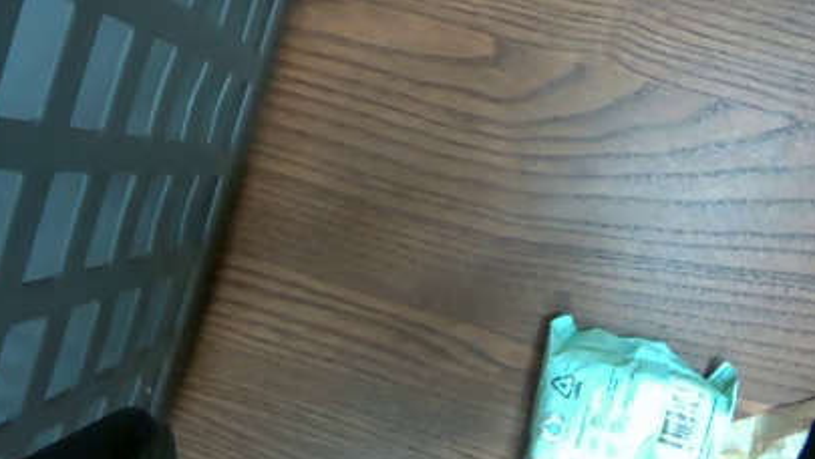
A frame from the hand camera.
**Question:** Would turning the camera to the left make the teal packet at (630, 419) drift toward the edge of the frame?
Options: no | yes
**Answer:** yes

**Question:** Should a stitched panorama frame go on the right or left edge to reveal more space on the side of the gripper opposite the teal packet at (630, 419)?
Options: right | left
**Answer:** left

